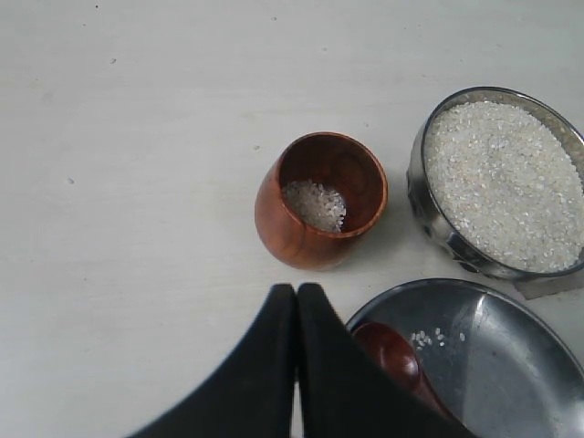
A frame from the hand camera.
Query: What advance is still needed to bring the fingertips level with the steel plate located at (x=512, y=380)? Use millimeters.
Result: 142 mm
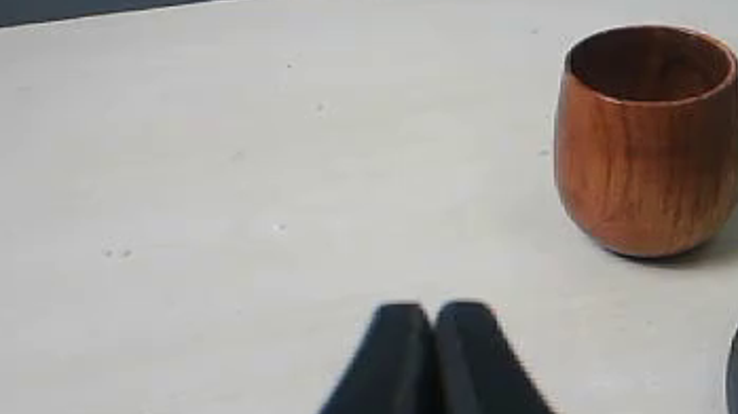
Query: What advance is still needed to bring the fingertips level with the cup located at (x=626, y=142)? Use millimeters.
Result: 251 mm
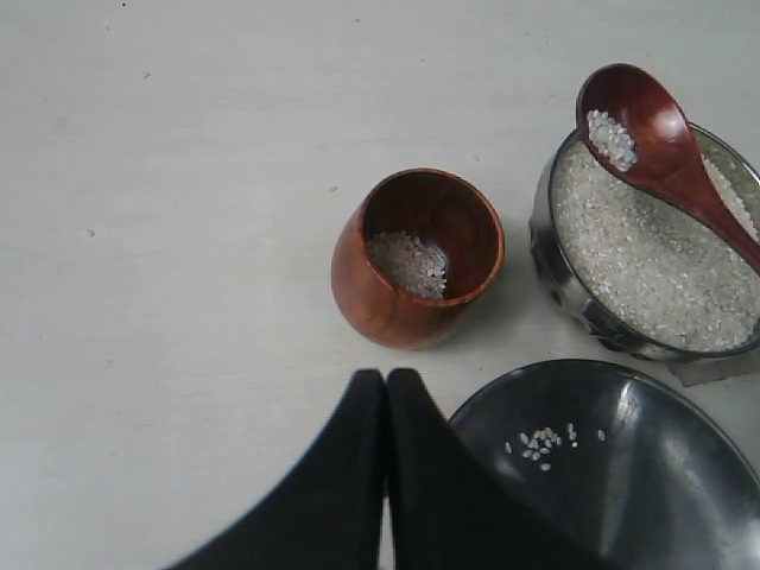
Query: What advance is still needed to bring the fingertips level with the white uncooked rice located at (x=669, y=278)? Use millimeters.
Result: 167 mm
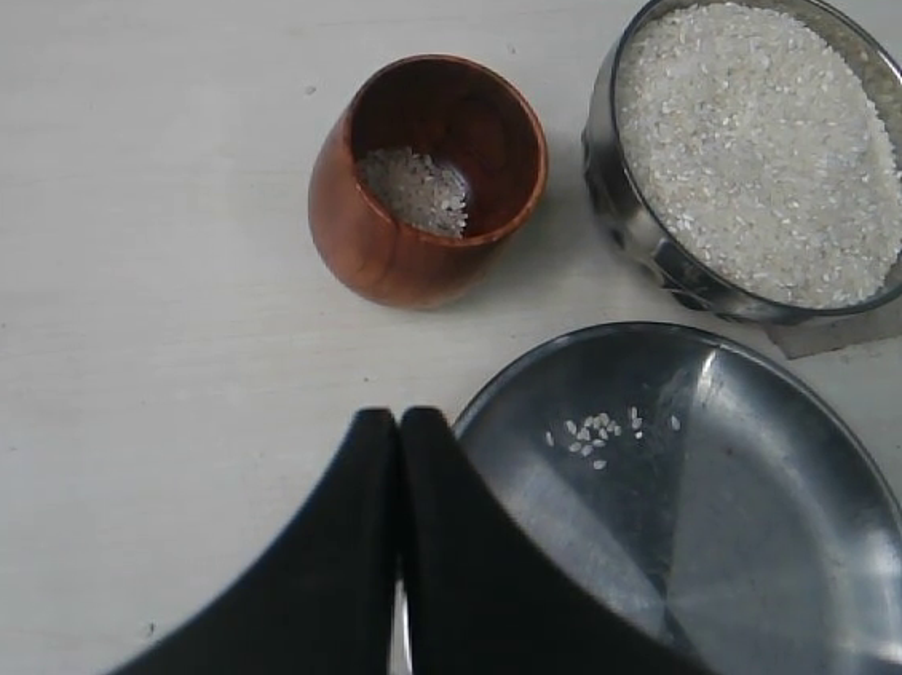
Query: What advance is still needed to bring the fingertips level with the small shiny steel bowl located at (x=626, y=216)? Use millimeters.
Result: 163 mm
